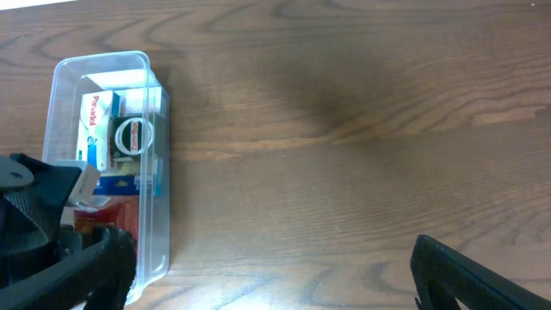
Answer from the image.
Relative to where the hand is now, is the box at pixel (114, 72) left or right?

Left for the box at pixel (114, 72).

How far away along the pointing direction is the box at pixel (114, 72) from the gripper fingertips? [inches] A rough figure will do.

Something like 14 inches.

